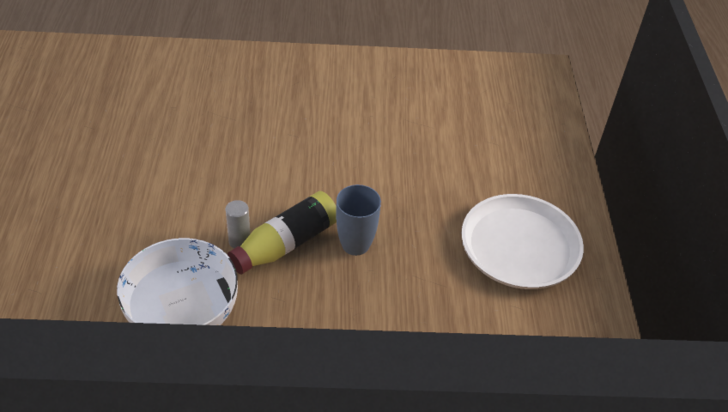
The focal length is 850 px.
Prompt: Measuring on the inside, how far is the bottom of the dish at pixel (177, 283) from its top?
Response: 3.1 centimeters

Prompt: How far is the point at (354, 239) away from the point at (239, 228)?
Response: 13.4 centimeters

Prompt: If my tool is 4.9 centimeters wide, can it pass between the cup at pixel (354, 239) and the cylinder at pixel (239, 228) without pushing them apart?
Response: yes

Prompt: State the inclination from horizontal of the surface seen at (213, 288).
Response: 0 deg

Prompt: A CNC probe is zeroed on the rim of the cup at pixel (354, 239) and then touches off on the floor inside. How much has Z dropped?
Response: 7.1 centimeters

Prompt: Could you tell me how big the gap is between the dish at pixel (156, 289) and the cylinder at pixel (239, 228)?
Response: 3.3 centimeters

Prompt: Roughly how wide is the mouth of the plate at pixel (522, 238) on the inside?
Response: 13.9 centimeters

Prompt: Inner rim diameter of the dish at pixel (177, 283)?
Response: 12.5 centimeters

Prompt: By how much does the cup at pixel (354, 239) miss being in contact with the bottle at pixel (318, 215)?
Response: 1.0 centimeters

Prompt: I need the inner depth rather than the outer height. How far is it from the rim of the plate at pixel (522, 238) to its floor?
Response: 1.3 centimeters

